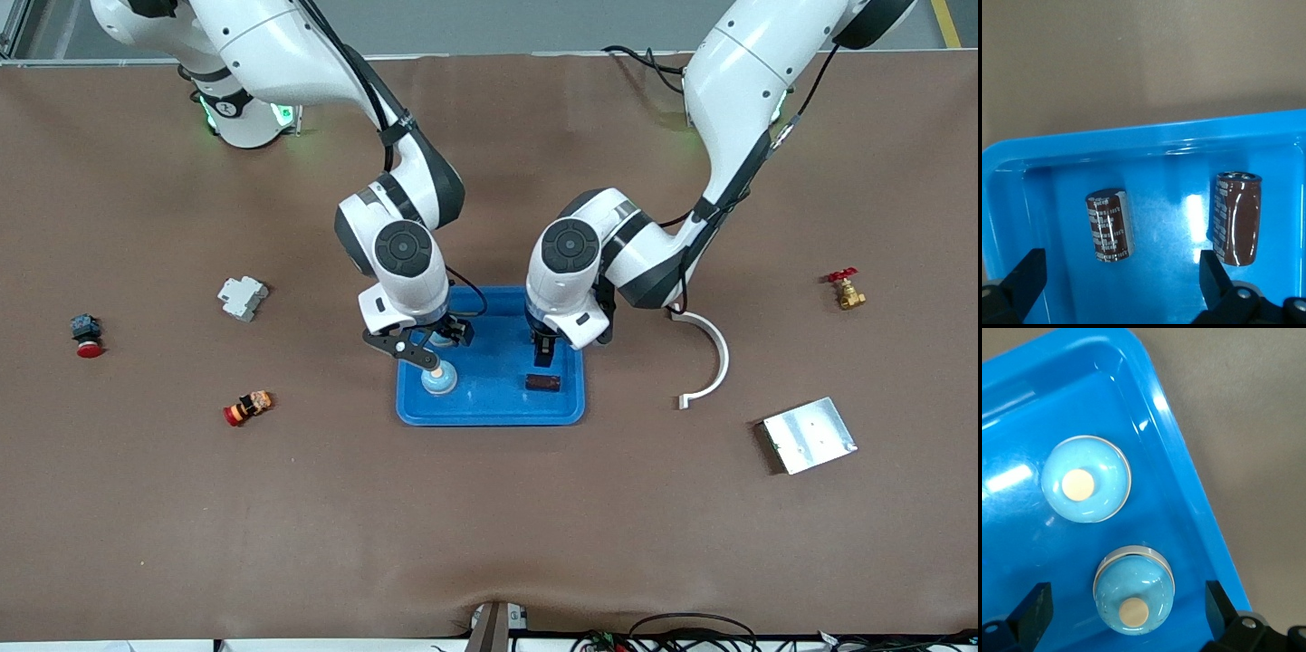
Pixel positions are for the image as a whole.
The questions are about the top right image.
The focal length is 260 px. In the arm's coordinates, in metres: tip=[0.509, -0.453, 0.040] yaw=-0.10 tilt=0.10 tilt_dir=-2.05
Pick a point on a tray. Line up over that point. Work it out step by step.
Tray: pixel (1057, 182)
Spot straight below the gripper: (1125, 249)
Error right in the image ≈ -0.054 m
Error up in the image ≈ 0.043 m
Image right, in the arm's axes = (cos(yaw), sin(yaw)) = (cos(-0.10), sin(-0.10)) = (0.995, -0.100)
Image up, in the arm's axes = (-sin(yaw), cos(yaw)) = (0.100, 0.995)
Move = error right × image right + error up × image up = -0.054 × (0.995, -0.100) + 0.043 × (0.100, 0.995) = (-0.049, 0.048) m
Goal = tip + move = (0.509, -0.453) + (-0.049, 0.048) = (0.460, -0.405) m
Distance to move = √((-0.049)² + 0.048²) = 0.069 m
Lined up already (within 0.02 m)? 0.069 ≥ 0.02, so no
